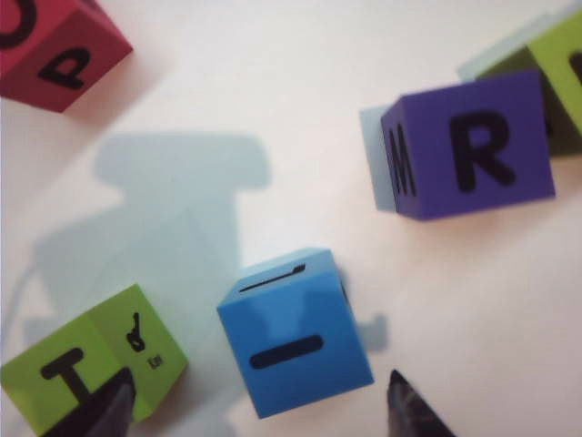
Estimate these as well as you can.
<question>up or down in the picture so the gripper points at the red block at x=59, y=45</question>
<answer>up</answer>
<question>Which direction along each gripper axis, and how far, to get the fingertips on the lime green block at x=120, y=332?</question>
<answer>left 7.0 centimeters, down 5.4 centimeters, forward 7.1 centimeters</answer>
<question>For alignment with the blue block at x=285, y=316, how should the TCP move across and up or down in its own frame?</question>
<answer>right 0.4 centimeters, down 3.4 centimeters</answer>
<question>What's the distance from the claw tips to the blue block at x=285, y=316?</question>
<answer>~7.0 centimeters</answer>
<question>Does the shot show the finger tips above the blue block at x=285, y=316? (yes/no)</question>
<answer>no</answer>
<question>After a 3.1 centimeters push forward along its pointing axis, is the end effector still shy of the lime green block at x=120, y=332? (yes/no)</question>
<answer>yes</answer>
